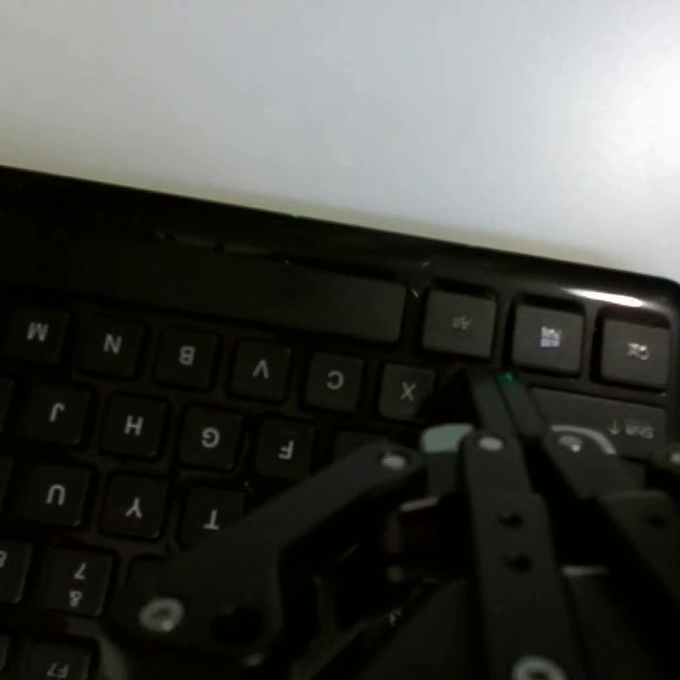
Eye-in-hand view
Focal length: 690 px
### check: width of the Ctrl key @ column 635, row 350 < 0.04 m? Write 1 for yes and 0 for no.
1

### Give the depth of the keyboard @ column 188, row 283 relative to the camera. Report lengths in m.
Roughly 0.179 m.

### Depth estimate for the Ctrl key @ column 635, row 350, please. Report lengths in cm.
Around 18.2 cm.

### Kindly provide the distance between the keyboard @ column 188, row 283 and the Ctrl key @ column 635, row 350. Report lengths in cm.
The distance is about 11.8 cm.

